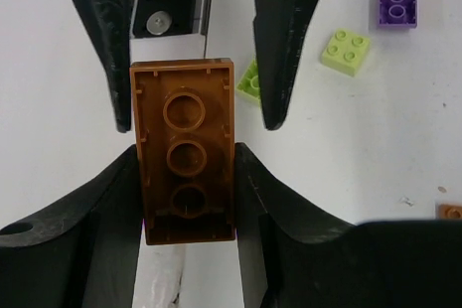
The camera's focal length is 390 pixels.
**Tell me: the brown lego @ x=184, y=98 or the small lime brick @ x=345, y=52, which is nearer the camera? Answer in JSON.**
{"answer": "brown lego"}

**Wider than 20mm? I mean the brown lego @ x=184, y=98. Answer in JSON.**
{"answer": true}

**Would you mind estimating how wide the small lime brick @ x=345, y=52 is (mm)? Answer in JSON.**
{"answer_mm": 33}

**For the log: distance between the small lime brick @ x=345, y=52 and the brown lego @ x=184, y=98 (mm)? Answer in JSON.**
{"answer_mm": 260}

